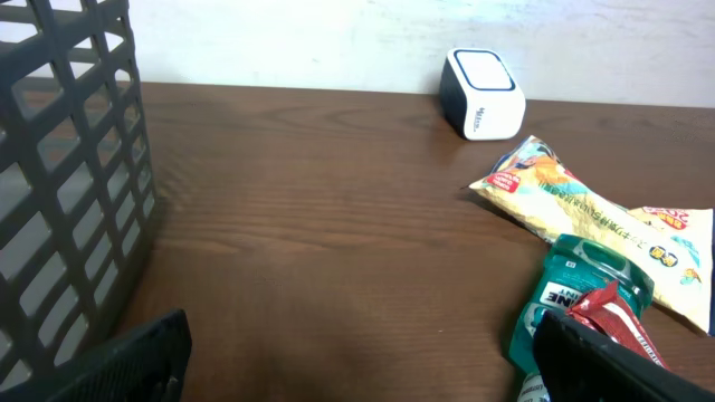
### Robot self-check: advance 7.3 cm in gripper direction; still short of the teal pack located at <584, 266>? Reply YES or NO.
YES

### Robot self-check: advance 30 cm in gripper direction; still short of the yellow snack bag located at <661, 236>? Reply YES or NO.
NO

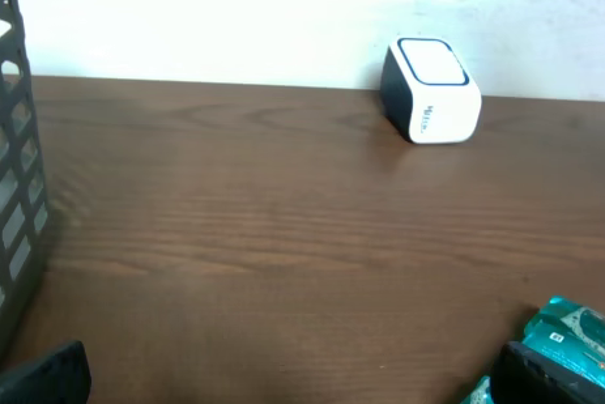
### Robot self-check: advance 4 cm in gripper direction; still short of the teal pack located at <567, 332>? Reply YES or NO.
YES

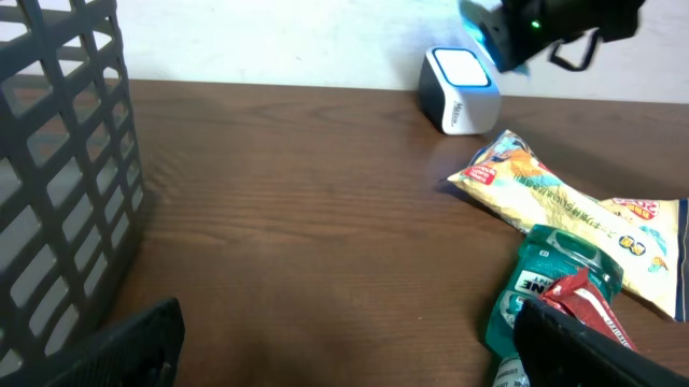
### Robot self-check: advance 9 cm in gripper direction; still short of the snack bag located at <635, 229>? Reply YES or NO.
YES

